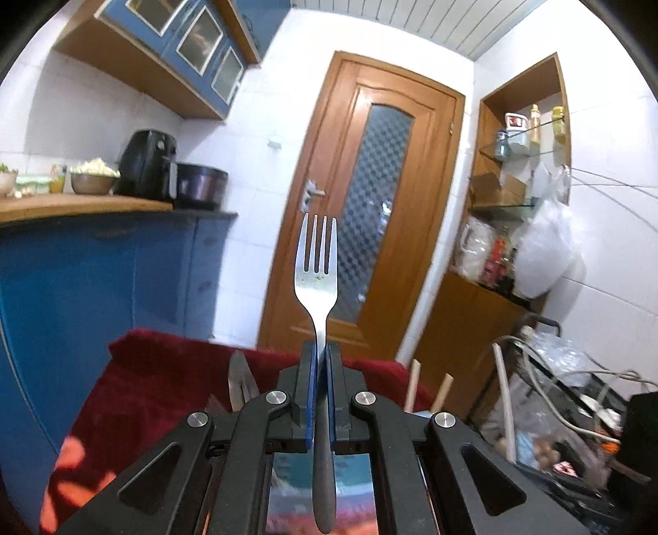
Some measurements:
Depth reading at the spot at pixel (469, 304)?

Depth: 0.96 m.

Depth reading at the spot at pixel (437, 177)?

Depth: 1.26 m.

Depth reading at the spot at pixel (261, 338)?

Depth: 1.49 m.

Depth reading at the spot at pixel (295, 145)?

Depth: 1.24 m.

Depth reading at the spot at pixel (317, 158)?

Depth: 1.25 m.

Depth reading at the spot at pixel (138, 408)?

Depth: 0.22 m.

Could you tell me how far apart the spot at pixel (469, 304) and the spot at pixel (317, 158) really are?

It's about 1.05 m.

